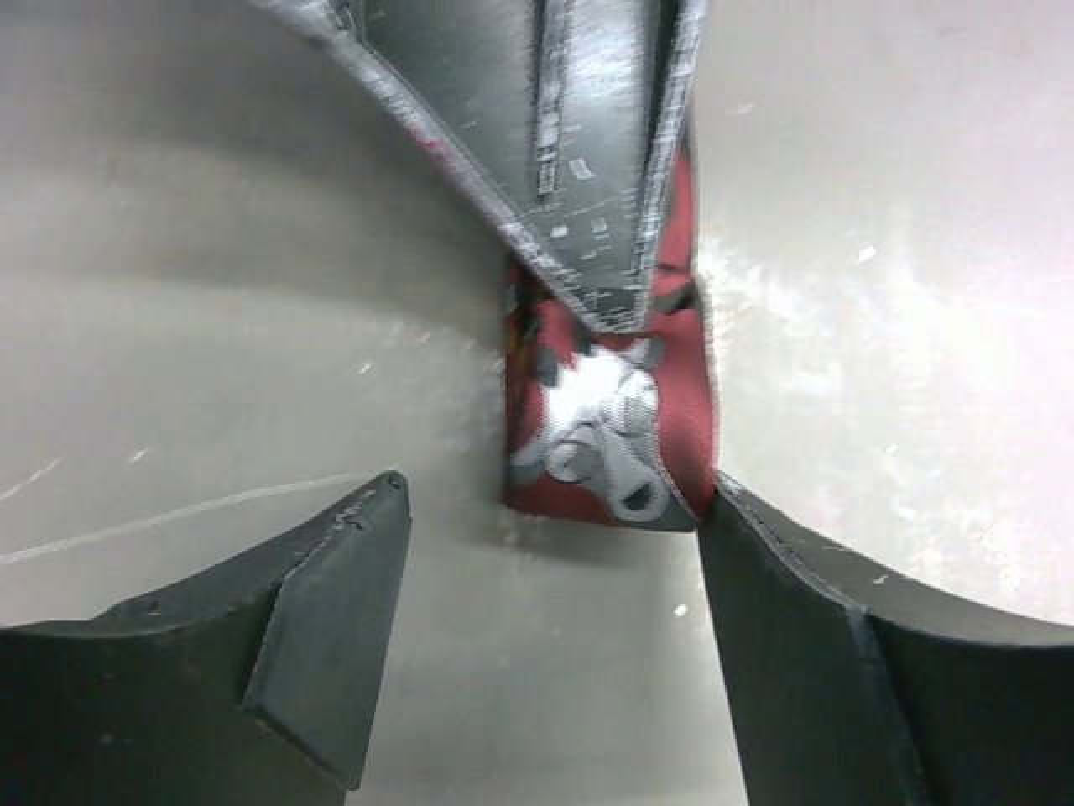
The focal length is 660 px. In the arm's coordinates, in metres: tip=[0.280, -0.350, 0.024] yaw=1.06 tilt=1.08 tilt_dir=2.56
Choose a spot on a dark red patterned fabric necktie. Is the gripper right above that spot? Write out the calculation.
Dark red patterned fabric necktie: at (609, 412)
Going straight down, the gripper lands at: (549, 488)
Offset right in the picture ≈ 0.011 m
Offset up in the picture ≈ 0.014 m
Picture right, in the arm's axes = (cos(yaw), sin(yaw)) = (cos(1.06), sin(1.06)) = (0.489, 0.872)
Picture up, in the arm's axes = (-sin(yaw), cos(yaw)) = (-0.872, 0.489)
Move = offset right × picture right + offset up × picture up = 0.011 × (0.489, 0.872) + 0.014 × (-0.872, 0.489) = (-0.007, 0.016) m
Target = tip + move = (0.280, -0.350) + (-0.007, 0.016) = (0.273, -0.334) m
Distance to move = √((-0.007)² + 0.016²) = 0.017 m
Lined up (within 0.02 m)? 0.017 < 0.02, so yes
